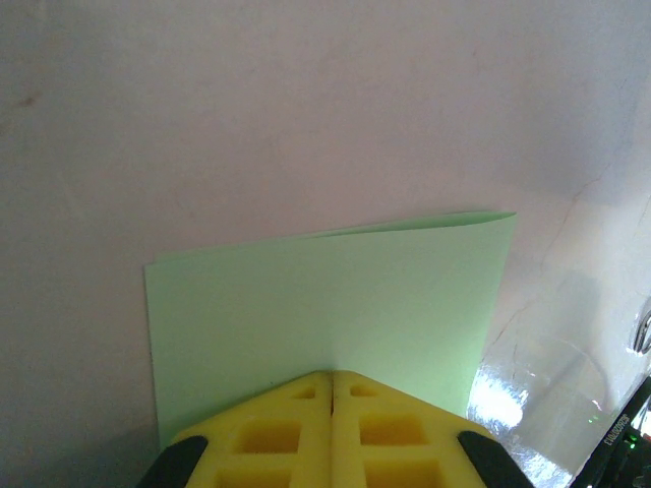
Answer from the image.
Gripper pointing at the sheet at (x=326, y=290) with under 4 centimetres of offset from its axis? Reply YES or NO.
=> YES
